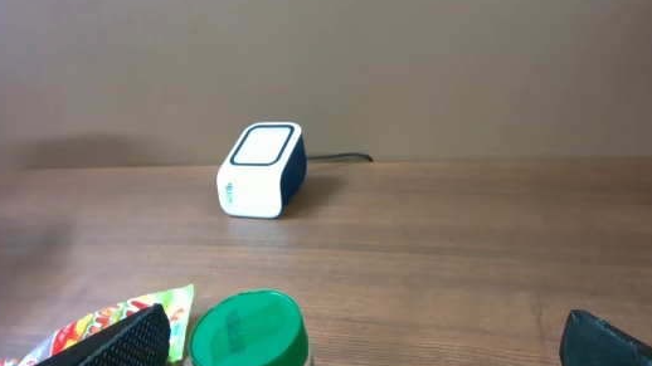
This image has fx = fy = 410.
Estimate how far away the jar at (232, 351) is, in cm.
21.2
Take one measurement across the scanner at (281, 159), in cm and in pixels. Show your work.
Actual span ≈ 11.0 cm
Edge pixels: (260, 123), (300, 189)
Span in pixels = √((300 − 260)² + (189 − 123)²) = 77 px
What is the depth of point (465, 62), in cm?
56.0
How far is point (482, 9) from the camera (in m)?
0.53
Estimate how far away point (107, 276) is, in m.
0.44
